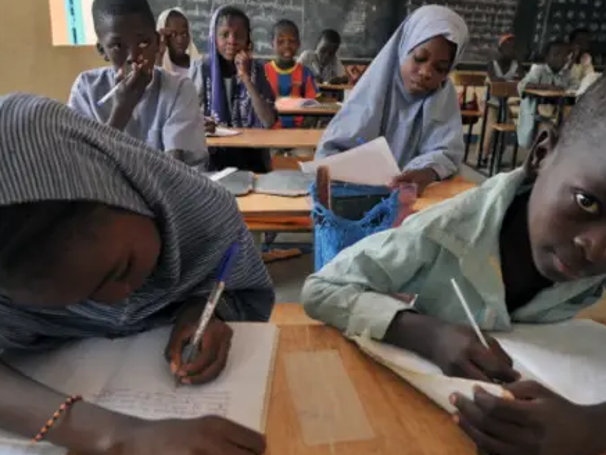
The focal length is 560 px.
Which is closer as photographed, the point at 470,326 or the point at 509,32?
the point at 470,326

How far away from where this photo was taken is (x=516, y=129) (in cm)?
527

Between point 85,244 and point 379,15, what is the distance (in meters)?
5.71

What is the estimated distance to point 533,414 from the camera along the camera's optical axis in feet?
1.91

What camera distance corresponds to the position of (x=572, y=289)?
0.82 m

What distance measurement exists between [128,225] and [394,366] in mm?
370

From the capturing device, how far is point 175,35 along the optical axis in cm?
377

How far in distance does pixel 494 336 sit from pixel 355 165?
3.12 feet

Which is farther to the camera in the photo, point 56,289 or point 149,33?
point 149,33

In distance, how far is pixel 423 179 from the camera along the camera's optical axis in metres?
1.84

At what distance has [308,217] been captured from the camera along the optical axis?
1.95 metres

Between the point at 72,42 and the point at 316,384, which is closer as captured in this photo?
the point at 316,384

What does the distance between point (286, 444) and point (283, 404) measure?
0.07 meters

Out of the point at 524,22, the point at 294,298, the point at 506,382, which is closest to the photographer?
the point at 506,382

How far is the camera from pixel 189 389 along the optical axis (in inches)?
26.5

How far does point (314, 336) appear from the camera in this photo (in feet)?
2.65

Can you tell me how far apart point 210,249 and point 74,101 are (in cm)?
154

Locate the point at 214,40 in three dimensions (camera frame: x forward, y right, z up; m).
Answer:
(3.20, -0.50, 1.05)

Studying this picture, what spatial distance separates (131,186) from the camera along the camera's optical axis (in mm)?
586

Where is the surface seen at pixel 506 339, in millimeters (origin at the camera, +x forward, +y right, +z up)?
(806, 296, -162)

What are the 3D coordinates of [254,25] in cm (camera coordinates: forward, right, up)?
(564, -48, 202)

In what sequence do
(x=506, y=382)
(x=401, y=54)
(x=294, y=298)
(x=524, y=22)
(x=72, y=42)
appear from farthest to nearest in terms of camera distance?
(x=524, y=22)
(x=72, y=42)
(x=294, y=298)
(x=401, y=54)
(x=506, y=382)

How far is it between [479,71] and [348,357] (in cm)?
595
